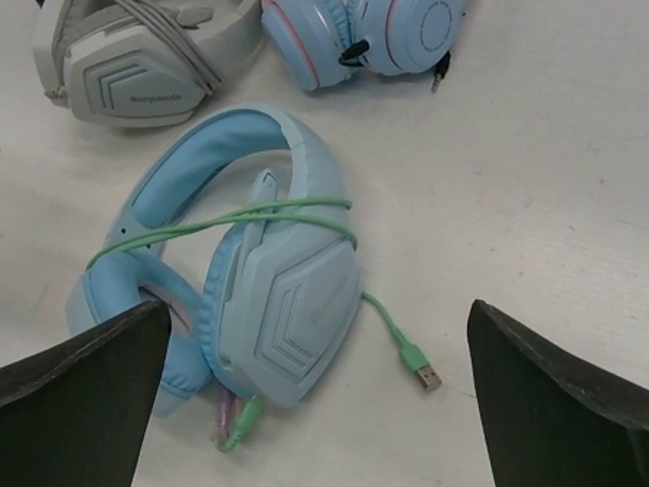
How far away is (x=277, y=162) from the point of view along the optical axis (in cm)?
44.0

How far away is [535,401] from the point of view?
3.91 inches

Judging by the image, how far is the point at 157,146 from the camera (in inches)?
19.28

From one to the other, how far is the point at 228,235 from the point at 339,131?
0.513 ft

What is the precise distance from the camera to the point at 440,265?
1.191 feet

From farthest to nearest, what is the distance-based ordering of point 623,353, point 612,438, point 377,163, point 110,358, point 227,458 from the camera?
point 377,163 → point 227,458 → point 623,353 → point 110,358 → point 612,438

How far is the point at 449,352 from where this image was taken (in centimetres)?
33.8

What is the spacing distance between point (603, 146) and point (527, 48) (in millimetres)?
100

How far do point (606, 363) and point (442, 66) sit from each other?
0.24 meters

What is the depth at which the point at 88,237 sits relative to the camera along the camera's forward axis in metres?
0.47

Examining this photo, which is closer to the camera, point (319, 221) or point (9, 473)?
point (9, 473)

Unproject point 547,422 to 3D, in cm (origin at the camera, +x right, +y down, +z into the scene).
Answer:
(3.8, 3.1, 9.4)

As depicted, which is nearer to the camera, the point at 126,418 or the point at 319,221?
the point at 126,418

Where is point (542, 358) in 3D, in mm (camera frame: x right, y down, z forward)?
(40, 21, 103)

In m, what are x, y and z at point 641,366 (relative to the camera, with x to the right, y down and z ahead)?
(0.173, 0.067, 0.301)

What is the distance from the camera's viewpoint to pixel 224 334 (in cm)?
29.9

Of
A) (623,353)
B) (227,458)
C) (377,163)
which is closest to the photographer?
(623,353)

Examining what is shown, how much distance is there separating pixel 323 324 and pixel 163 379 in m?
0.09

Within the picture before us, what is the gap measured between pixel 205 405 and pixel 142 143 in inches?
9.62

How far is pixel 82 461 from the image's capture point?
103 mm

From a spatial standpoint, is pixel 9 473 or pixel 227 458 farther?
pixel 227 458

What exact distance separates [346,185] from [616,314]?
0.20 meters

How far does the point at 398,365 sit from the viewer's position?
344mm
